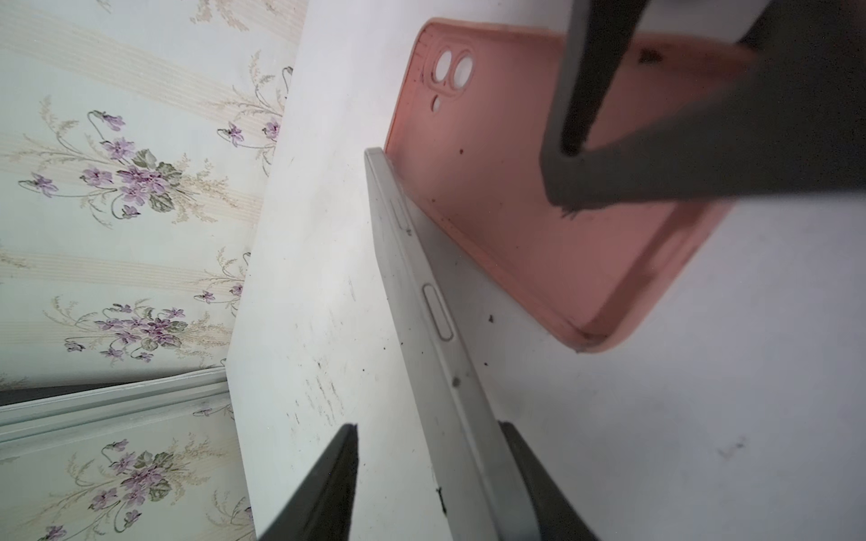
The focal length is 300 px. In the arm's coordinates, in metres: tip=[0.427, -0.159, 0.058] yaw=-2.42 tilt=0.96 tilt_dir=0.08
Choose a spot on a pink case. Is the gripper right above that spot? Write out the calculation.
Pink case: pixel (587, 271)
Where the gripper would land: (511, 401)
Error right in the image ~ 0.032 m
Error up in the image ~ 0.049 m
Image right, in the arm's axes = (cos(yaw), sin(yaw)) = (cos(-2.42), sin(-2.42)) = (-0.751, -0.661)
Image up, in the arm's axes = (-sin(yaw), cos(yaw)) = (0.661, -0.751)
Move = error right * image right + error up * image up = 0.032 * (-0.751, -0.661) + 0.049 * (0.661, -0.751) = (0.008, -0.058) m
Goal = tip + move = (0.427, -0.159) + (0.008, -0.058) = (0.435, -0.217) m
Length of the move = sqrt(0.008**2 + (-0.058)**2) = 0.059 m
Lined up (within 0.02 m)? 0.059 >= 0.02, so no
